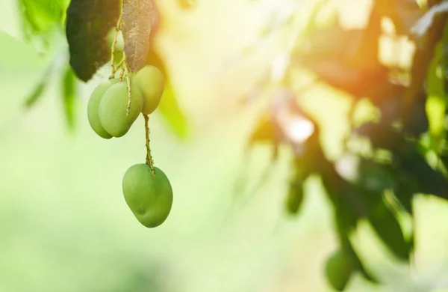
Operator: With the gripper opened to 3 centimetres, will the unripe mango @ column 148, row 195 fit between the fingers? Answer yes or no.
Robot: no
